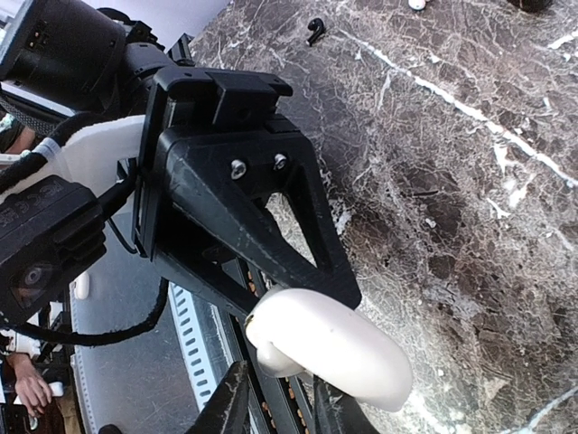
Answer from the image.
Point <390, 72> appears at a camera distance of 22.5 centimetres.
Between point <190, 394> and point <497, 17>, the more distant from the lens is point <190, 394>.
The image puts point <528, 268> at a depth of 14.0 centimetres.
The distance between the lens and point <276, 33> is 32.3 centimetres.
The front-to-back separation from point <537, 328> back to point <379, 25> is 11.1 centimetres.
Point <276, 33> lies at a distance from point <537, 328> of about 37.6 centimetres.
